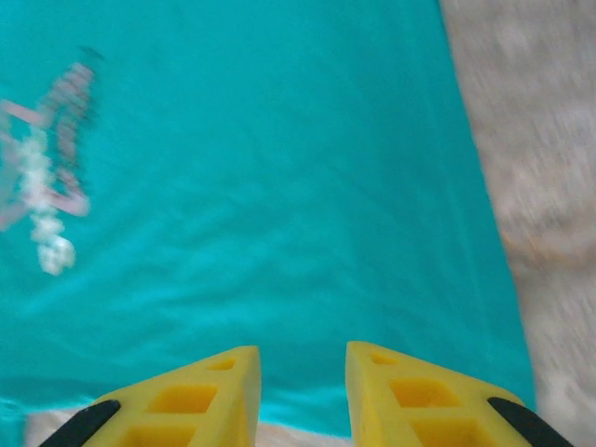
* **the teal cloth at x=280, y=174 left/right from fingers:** 0.012 metres to the left
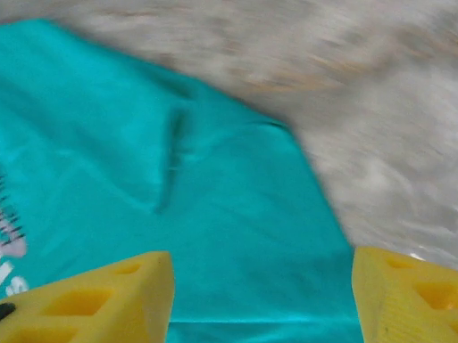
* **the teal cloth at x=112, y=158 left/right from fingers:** 0.115 metres to the left
